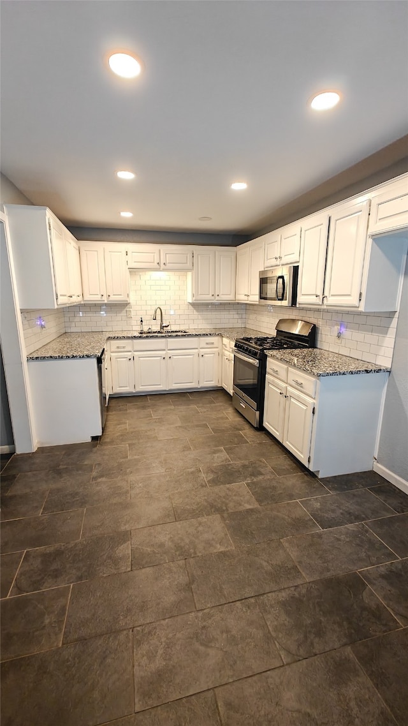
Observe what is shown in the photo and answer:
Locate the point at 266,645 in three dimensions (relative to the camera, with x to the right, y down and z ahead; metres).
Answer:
(0.28, 1.26, 1.40)

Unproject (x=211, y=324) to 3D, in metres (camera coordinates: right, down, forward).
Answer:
(0.13, -0.67, 5.40)

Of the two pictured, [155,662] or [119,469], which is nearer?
[155,662]

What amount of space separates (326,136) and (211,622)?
9.29ft

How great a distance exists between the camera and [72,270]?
150 inches

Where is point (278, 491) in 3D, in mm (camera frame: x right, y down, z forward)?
(598, 1026, 2502)

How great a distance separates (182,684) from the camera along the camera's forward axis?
126cm

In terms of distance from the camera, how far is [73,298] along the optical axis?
12.5 ft

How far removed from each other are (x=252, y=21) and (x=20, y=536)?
9.47 feet

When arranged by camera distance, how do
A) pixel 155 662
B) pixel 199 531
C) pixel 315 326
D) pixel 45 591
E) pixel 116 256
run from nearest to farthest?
pixel 155 662, pixel 45 591, pixel 199 531, pixel 315 326, pixel 116 256

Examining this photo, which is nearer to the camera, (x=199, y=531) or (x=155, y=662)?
(x=155, y=662)

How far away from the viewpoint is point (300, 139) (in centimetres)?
204

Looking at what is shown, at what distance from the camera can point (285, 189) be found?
2.98m

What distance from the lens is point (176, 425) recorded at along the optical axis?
3.70m

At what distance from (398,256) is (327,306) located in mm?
632

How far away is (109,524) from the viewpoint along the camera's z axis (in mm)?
2146

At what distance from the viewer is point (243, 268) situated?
4.67 metres

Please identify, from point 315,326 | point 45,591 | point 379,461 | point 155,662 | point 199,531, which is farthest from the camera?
point 315,326

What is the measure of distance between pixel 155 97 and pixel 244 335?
10.5 feet

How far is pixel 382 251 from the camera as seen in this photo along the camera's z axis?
91.9 inches

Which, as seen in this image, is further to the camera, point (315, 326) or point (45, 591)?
point (315, 326)

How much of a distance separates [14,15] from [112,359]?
3.61m

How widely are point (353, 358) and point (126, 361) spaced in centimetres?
300
